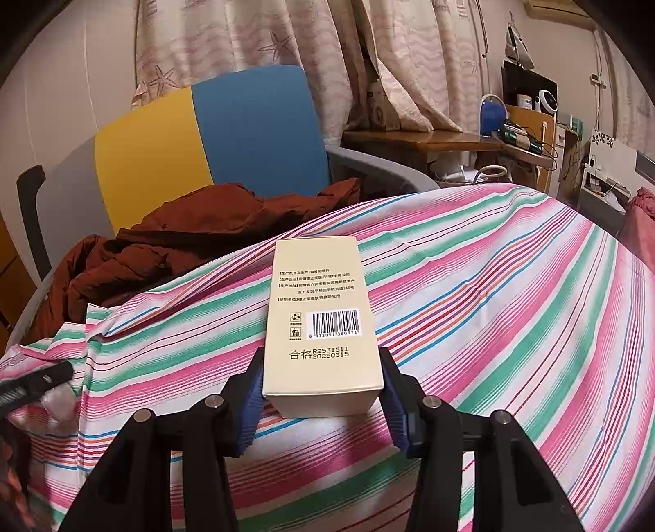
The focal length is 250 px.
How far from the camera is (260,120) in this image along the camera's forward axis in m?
0.633

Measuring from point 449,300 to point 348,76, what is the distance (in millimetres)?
1029

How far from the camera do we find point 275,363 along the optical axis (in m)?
0.103

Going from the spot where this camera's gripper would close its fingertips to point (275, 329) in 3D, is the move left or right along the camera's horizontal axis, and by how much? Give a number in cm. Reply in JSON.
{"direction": "left", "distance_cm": 2.2}

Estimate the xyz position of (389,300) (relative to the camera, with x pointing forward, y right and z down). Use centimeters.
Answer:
(19.3, 5.4, 1.1)

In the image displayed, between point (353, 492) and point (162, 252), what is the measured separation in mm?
387

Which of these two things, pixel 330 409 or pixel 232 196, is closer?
pixel 330 409

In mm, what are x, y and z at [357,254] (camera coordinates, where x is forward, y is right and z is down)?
(145, 21, -18)

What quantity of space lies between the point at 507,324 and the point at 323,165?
749mm

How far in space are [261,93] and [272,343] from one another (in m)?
0.819

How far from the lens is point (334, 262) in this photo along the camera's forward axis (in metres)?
0.140

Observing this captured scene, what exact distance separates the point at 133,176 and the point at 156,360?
2.319 ft

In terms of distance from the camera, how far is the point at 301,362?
0.103 meters

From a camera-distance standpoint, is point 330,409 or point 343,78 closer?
point 330,409

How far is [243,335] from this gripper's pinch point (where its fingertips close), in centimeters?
8.1

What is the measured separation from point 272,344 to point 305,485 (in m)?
0.077

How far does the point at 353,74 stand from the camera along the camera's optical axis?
74.6 centimetres

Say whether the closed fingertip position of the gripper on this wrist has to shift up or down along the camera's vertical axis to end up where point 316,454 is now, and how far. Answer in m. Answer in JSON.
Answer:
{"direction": "down", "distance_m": 0.052}

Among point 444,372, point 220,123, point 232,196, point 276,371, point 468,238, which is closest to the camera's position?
point 276,371

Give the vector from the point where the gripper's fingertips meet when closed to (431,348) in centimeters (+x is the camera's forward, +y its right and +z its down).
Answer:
(2.4, 7.2, 0.5)

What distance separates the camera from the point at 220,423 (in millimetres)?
68

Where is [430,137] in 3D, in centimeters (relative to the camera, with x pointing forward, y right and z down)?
(69.5, 37.4, -50.9)

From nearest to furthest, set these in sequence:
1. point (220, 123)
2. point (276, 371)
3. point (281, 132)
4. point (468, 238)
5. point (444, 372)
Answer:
point (276, 371) → point (444, 372) → point (468, 238) → point (220, 123) → point (281, 132)

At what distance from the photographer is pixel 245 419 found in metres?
0.074

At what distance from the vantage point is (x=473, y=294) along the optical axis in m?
0.182

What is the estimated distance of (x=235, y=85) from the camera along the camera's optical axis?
0.570 meters
